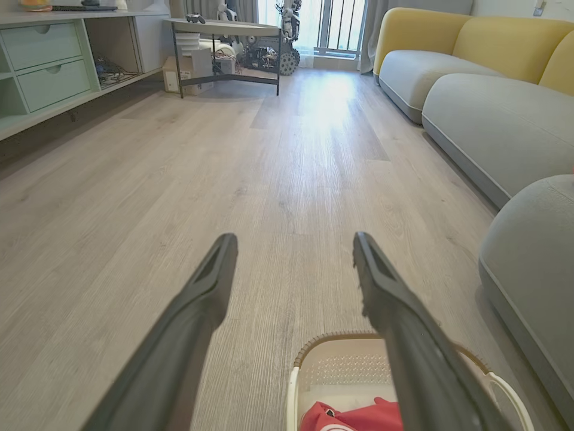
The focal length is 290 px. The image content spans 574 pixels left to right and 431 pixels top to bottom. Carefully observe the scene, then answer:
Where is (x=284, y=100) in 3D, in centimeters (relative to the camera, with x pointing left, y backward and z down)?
(2.3, -214.6, -85.9)

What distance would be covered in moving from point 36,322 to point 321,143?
1280 mm

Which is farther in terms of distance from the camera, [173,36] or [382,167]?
[173,36]

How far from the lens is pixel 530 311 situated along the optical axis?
0.503m

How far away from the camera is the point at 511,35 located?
1.673m

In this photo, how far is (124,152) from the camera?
1.324m

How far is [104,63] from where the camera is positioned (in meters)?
1.737

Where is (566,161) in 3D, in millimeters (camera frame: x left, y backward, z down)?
(-740, -708, -141)

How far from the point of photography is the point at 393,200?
3.527 feet

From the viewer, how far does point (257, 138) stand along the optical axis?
59.98 inches

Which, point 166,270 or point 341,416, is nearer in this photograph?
point 341,416

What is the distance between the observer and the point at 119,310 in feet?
2.178

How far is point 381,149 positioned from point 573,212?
1.076 metres

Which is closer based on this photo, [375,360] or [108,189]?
[375,360]

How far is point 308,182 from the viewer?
1.160m

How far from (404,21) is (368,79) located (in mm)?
642

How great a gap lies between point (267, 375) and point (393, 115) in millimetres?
1887

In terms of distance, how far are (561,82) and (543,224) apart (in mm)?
1408

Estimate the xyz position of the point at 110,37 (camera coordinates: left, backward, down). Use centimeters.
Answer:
(105.6, -172.0, -106.3)

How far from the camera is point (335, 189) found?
1128mm

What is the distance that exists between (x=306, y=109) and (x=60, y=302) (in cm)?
173.7

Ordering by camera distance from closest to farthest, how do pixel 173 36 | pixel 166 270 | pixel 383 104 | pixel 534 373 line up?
pixel 534 373 < pixel 166 270 < pixel 173 36 < pixel 383 104

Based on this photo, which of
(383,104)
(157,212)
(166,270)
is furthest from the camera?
(383,104)
